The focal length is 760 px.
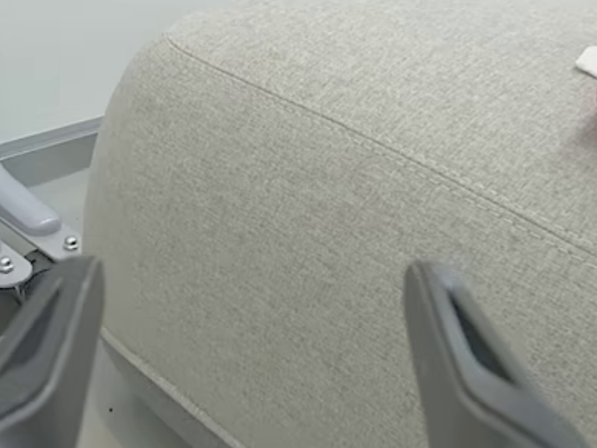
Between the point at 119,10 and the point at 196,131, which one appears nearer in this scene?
the point at 196,131

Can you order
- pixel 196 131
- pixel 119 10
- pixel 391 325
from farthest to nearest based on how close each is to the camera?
pixel 119 10
pixel 196 131
pixel 391 325

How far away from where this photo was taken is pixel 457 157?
1.183 ft

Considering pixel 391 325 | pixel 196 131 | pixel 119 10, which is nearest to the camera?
pixel 391 325

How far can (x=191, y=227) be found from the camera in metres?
0.426

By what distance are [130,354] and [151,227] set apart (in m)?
0.108

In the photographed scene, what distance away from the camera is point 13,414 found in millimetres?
73

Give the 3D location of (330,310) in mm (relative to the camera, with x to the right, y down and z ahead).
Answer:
(16, 43, 375)

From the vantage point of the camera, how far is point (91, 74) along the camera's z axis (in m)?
0.855

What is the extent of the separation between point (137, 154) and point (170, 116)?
35 mm

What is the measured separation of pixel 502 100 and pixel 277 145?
0.115 meters

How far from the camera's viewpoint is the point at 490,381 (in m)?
0.087

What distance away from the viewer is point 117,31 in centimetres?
86.1

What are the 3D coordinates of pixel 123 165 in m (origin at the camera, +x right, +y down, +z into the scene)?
(-0.108, -0.037, 0.461)

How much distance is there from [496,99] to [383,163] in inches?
2.75

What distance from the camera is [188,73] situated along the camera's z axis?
0.437 meters

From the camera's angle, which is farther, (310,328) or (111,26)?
(111,26)

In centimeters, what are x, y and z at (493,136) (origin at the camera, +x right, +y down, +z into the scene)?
(9.2, -4.2, 36.6)

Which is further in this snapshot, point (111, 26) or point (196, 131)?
point (111, 26)

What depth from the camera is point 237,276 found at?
41.1 centimetres

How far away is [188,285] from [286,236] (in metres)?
0.084

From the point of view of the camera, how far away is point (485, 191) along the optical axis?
0.347 metres

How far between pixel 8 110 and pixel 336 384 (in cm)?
55.7
